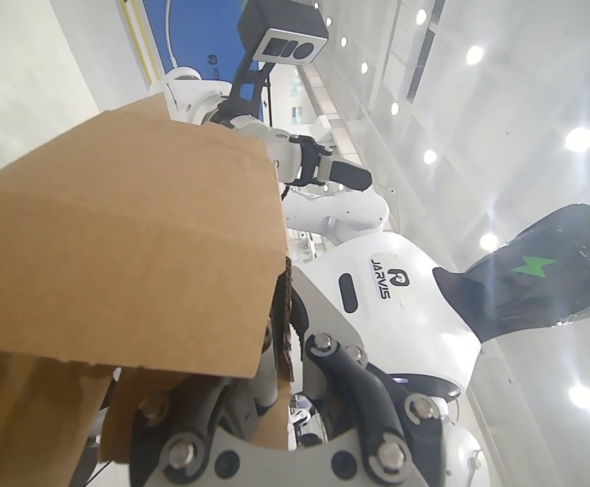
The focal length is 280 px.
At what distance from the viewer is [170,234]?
69 millimetres

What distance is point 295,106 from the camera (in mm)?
6632

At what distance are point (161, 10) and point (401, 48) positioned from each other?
4379 millimetres

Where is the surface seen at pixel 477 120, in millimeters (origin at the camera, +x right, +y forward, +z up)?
(2683, 4135, 1807)

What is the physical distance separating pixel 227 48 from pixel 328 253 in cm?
299.3

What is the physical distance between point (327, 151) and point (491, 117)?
488.2 cm

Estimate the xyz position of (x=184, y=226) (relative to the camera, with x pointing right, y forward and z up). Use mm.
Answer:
(-30, 73, 5)

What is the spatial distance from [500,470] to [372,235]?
538.4 centimetres

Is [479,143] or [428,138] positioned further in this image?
[428,138]

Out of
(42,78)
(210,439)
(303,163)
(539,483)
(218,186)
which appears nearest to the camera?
(210,439)

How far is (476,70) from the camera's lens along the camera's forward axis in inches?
159.66

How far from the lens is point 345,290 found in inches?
17.03

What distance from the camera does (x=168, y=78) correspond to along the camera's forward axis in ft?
1.09

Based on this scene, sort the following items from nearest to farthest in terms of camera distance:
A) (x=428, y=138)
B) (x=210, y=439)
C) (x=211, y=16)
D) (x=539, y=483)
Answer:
(x=210, y=439) < (x=211, y=16) < (x=539, y=483) < (x=428, y=138)

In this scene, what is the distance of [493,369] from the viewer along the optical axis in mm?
3804

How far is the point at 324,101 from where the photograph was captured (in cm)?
698.9

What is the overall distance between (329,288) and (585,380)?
14.087 ft

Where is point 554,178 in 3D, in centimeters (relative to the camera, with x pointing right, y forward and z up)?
(315.6, 328.7, 79.9)

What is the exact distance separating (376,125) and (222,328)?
6.86 meters

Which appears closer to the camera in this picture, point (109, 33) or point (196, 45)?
point (109, 33)

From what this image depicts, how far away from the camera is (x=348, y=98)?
21.934 ft

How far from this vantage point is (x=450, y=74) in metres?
4.42

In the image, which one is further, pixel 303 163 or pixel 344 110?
pixel 344 110
